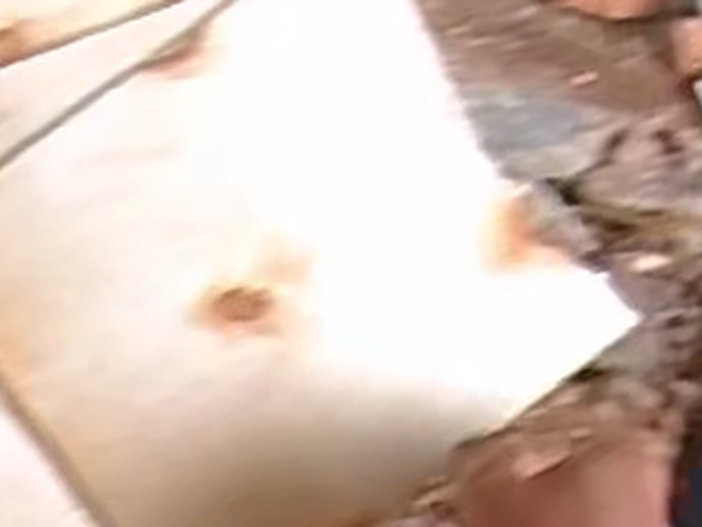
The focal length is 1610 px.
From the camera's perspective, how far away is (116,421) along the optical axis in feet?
2.146

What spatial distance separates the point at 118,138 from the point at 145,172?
2.0 centimetres

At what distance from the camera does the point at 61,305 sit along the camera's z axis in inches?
26.47

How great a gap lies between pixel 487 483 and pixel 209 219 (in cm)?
20.2

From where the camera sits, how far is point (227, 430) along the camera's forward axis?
0.656m

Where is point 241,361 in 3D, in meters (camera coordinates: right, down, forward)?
(-0.046, 0.041, 0.668)

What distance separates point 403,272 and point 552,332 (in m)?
0.066

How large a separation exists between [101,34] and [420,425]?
22.7cm

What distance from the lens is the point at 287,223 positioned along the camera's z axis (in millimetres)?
691

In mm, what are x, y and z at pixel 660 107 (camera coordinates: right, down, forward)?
(155, -78, 837)

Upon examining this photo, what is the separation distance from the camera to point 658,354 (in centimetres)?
76.1

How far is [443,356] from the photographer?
673mm

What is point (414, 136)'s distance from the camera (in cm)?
70.1

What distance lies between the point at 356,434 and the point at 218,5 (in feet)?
0.672

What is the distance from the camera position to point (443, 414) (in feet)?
2.179

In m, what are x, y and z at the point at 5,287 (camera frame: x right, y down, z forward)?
(-0.146, 0.010, 0.672)

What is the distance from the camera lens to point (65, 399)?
655mm

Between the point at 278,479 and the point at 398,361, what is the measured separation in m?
0.070
